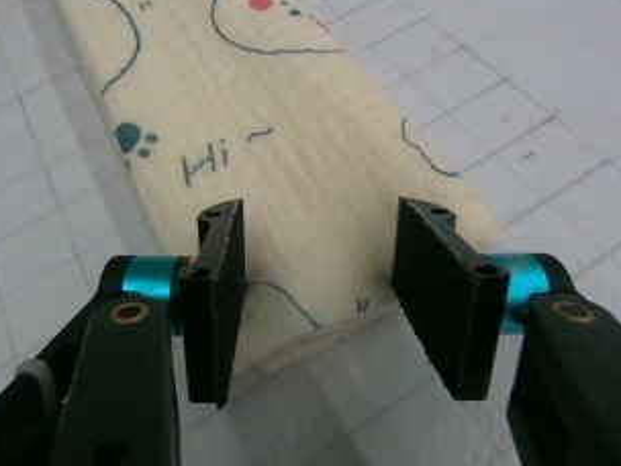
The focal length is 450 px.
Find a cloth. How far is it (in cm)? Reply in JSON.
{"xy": [252, 119], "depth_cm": 11.7}
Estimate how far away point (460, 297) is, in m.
0.068
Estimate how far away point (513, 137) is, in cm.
13.1
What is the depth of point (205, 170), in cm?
11.3
